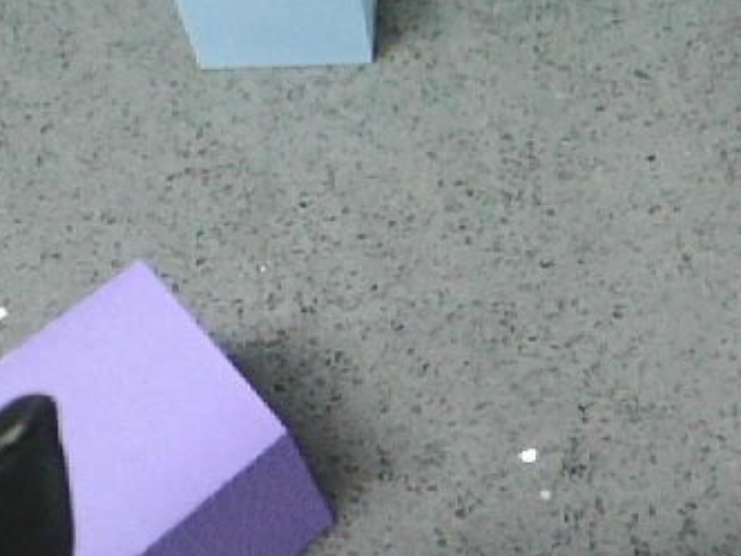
<question>How far left or right of the fingertips is the purple cube at (132, 467), in inches? Return JSON. Positive means right.</question>
<answer>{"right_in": -2.6}</answer>
<question>Report the distance the purple cube at (132, 467) lies ahead of the fingertips along the gripper's heading. In inches, please. Return JSON.</question>
<answer>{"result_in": 3.9}</answer>
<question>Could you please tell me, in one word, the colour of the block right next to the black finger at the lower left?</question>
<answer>Purple</answer>
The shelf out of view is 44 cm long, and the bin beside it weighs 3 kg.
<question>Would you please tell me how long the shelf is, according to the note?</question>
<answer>44 cm</answer>
<question>I'm the arm. In my wrist camera, how far is the purple cube at (132, 467) above or below where I'm pointing, in inches? Return JSON. Positive means up.</question>
<answer>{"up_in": -2.8}</answer>
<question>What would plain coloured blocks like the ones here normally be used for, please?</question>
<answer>Stacking or building</answer>
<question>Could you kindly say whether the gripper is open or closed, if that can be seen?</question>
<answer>Can't tell from this photo</answer>
